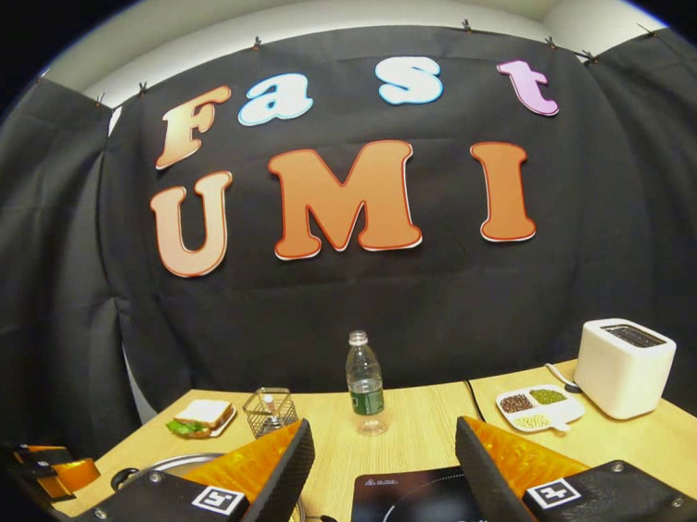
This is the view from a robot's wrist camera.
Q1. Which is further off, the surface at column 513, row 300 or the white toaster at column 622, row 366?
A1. the surface at column 513, row 300

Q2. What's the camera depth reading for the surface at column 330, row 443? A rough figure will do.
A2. about 447mm

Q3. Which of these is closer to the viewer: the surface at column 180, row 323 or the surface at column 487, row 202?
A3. the surface at column 487, row 202

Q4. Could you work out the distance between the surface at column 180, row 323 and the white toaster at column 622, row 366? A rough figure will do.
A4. about 1089mm

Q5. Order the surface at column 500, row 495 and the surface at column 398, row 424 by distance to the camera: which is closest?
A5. the surface at column 500, row 495

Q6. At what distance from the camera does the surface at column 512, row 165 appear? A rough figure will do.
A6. about 675mm

